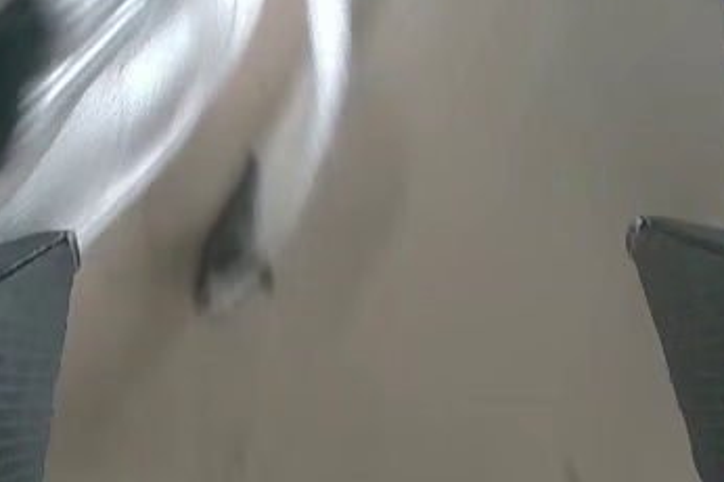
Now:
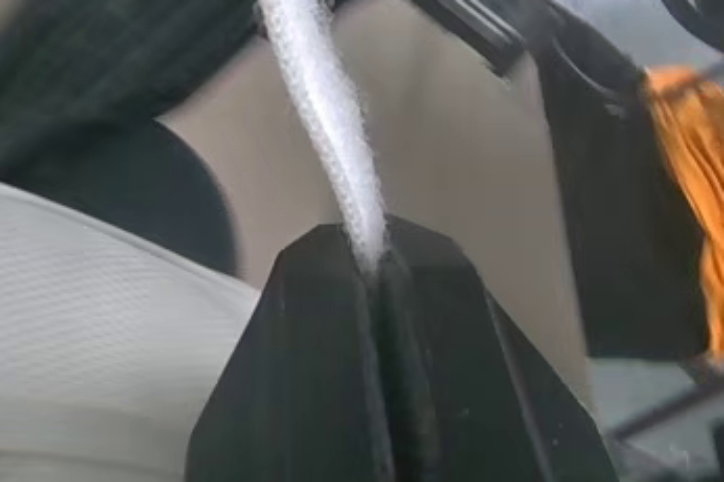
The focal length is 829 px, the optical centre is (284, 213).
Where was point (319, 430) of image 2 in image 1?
on the gripper
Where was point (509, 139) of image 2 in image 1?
out of view
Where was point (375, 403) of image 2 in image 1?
on the gripper
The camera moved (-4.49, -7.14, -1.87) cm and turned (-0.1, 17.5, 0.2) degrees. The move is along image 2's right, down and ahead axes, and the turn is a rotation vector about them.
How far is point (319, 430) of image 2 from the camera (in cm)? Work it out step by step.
In image 1: it moves with the camera, so can't triangulate
Depth ≈ 6.1 cm
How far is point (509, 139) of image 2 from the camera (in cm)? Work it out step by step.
In image 1: out of view, so can't triangulate
Depth ≈ 29.1 cm
